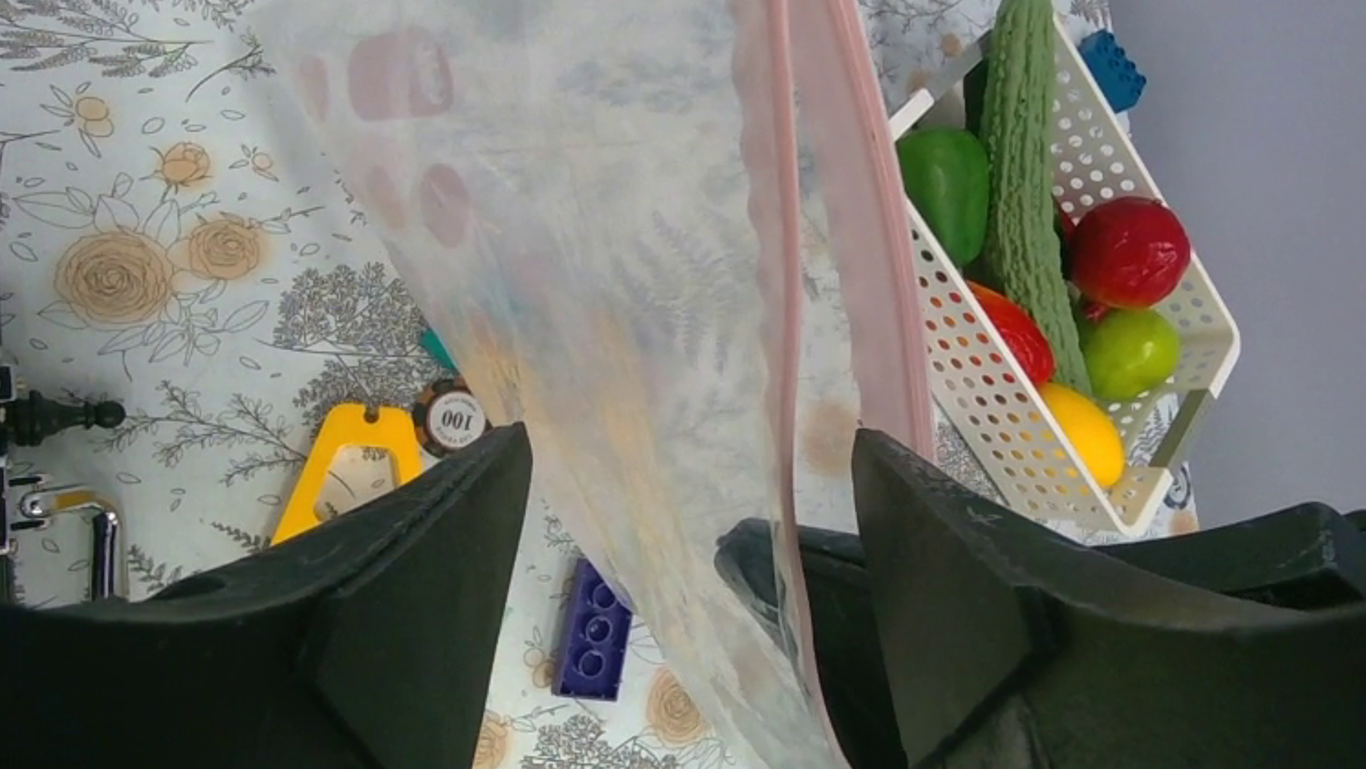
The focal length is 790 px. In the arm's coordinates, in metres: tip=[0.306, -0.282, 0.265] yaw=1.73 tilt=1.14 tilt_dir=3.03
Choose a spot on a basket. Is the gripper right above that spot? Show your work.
Basket: at (984, 392)
Going straight down, the gripper lands at: (426, 478)
Gap right in the picture ~ 0.316 m
Gap up in the picture ~ 0.056 m
Picture right, in the arm's axes = (cos(yaw), sin(yaw)) = (cos(1.73), sin(1.73)) = (-0.159, 0.987)
Picture up, in the arm's axes = (-sin(yaw), cos(yaw)) = (-0.987, -0.159)
Move = gap right * picture right + gap up * picture up = 0.316 * (-0.159, 0.987) + 0.056 * (-0.987, -0.159) = (-0.106, 0.303) m
New position = tip + move = (0.306, -0.282) + (-0.106, 0.303) = (0.200, 0.021) m
Length of the move = sqrt((-0.106)**2 + 0.303**2) = 0.321 m
Lined up (within 0.02 m)? 0.321 >= 0.02, so no
